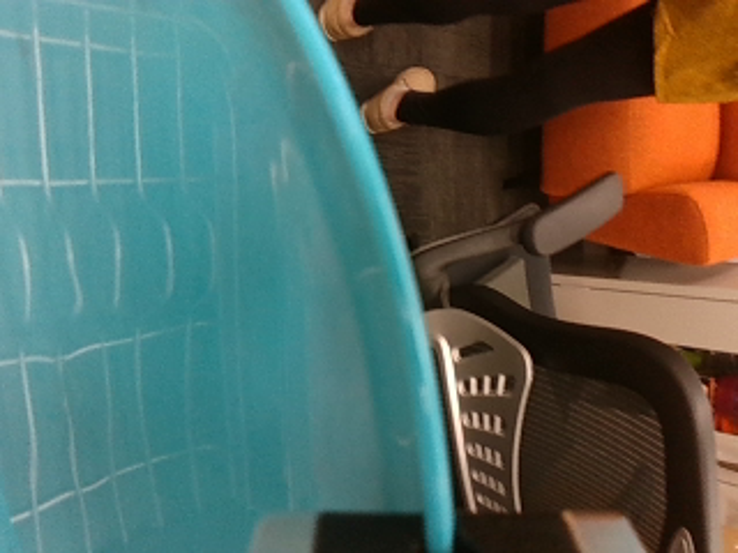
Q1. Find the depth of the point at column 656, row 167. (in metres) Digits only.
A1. 1.68

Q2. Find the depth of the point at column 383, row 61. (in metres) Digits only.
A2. 1.64

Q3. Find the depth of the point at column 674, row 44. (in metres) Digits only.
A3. 1.08

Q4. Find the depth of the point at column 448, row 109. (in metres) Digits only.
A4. 1.43

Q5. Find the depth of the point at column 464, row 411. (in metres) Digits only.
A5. 0.92

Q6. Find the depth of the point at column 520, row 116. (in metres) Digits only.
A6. 1.31

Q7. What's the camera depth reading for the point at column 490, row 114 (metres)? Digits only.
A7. 1.35

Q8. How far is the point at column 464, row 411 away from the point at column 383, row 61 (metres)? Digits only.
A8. 0.99

